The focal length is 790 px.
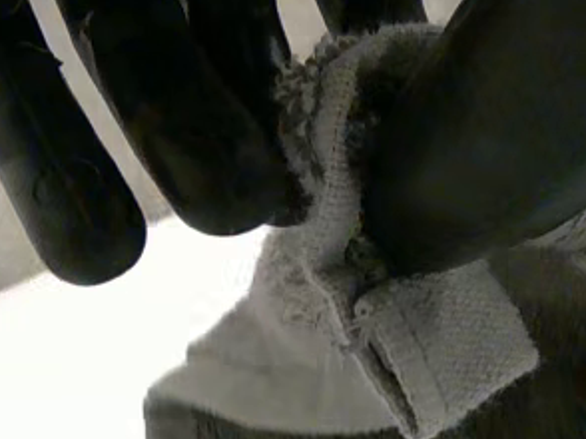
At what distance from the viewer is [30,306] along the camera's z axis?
1.887ft

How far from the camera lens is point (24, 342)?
518mm

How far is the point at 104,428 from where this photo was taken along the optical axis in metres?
0.39

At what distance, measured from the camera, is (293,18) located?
2.050 feet

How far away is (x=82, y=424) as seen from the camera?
15.75 inches

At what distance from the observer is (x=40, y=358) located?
0.49 metres
